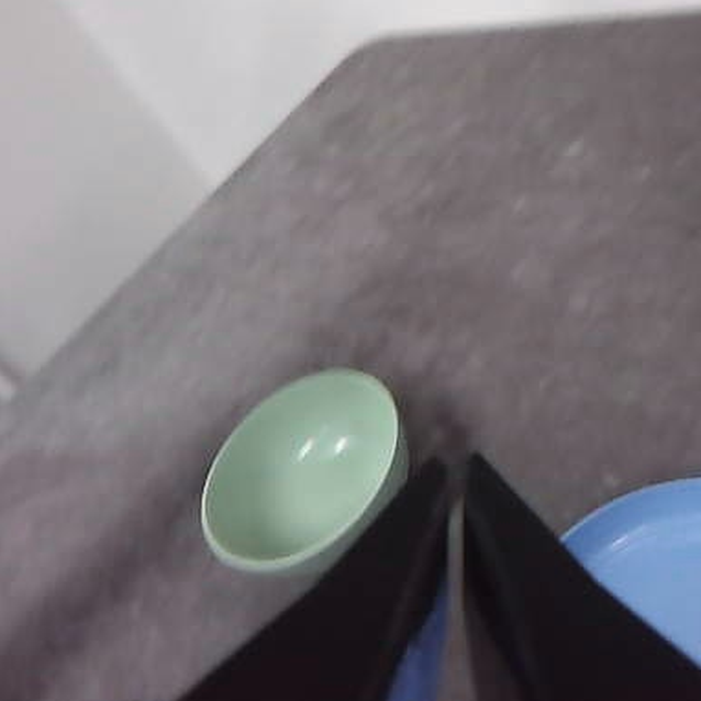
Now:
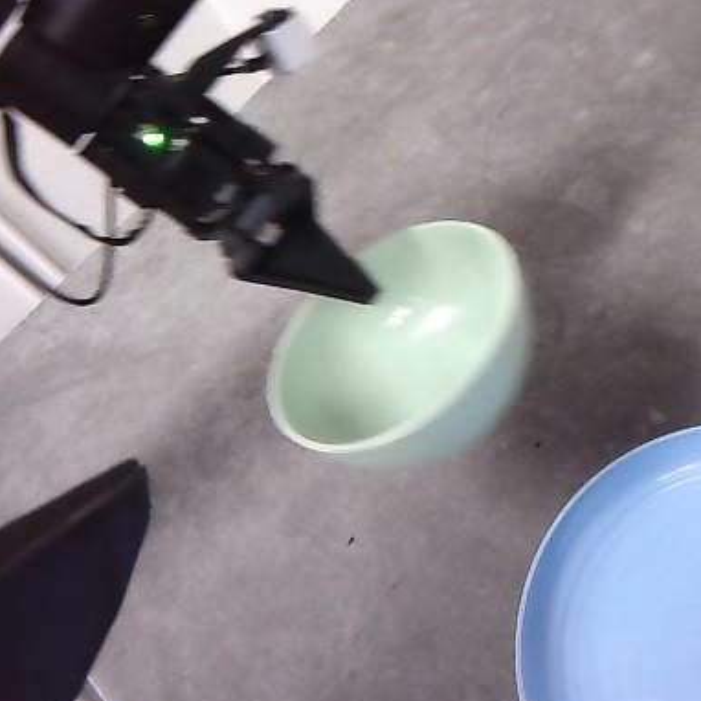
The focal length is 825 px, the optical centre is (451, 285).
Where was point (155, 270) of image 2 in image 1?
[111, 374]
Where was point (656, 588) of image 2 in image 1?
hidden
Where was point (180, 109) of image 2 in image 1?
moved
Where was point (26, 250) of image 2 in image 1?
out of view
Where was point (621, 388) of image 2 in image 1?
[575, 456]
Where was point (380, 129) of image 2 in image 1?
[330, 226]
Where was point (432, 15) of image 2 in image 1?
[375, 118]
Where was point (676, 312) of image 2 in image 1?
[622, 381]
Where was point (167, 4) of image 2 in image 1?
moved
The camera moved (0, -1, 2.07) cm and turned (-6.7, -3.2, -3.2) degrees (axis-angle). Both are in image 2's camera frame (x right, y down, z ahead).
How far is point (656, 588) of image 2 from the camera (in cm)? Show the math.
In image 1: hidden, so can't triangulate
Estimated depth ≈ 38.6 cm
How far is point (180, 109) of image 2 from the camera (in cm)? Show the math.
In image 1: it moved, so can't triangulate
Estimated depth ≈ 36.6 cm
